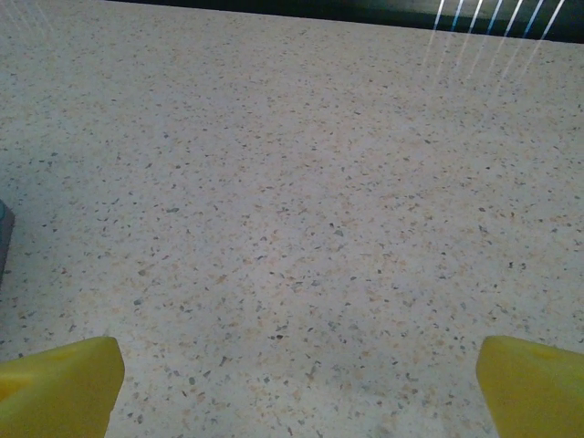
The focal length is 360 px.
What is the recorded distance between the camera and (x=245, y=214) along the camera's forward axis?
216 millimetres

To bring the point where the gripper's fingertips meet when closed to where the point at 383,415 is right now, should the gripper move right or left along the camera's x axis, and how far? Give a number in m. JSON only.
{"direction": "right", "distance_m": 0.037}

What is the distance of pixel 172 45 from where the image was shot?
1.145 feet

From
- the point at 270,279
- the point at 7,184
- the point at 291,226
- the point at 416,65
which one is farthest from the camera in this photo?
the point at 416,65

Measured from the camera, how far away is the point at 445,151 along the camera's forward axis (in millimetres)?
252

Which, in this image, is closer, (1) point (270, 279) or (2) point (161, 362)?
(2) point (161, 362)

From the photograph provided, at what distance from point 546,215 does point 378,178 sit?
10.3 cm

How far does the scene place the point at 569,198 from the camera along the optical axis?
22.5cm

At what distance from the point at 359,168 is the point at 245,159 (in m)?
0.078

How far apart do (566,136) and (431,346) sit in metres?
0.207

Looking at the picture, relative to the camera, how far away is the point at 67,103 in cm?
28.8

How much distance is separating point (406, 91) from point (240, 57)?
15.5cm

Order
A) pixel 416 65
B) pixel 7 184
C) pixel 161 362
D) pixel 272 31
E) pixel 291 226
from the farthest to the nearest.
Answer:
pixel 272 31, pixel 416 65, pixel 7 184, pixel 291 226, pixel 161 362

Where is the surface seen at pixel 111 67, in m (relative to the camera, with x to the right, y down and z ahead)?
(-0.165, -0.141, 0.322)

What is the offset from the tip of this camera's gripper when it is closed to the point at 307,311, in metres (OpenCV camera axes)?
(0.006, 0.010, 0.085)

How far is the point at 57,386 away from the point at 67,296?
0.132 m

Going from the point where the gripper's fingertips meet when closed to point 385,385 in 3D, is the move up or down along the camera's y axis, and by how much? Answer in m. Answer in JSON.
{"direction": "down", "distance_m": 0.037}

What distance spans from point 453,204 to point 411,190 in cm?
2.7

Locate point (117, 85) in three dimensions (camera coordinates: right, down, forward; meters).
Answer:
(-0.152, -0.118, 0.305)

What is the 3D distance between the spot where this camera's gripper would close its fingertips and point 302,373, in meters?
0.075

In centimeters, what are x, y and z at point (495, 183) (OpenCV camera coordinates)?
(13.3, -2.5, 23.2)

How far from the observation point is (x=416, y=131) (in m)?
0.265

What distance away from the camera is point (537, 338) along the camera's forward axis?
169 mm

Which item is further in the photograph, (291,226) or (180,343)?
(291,226)

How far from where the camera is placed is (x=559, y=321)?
17.5 cm

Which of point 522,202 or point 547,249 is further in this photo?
point 522,202

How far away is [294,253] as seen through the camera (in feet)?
0.654
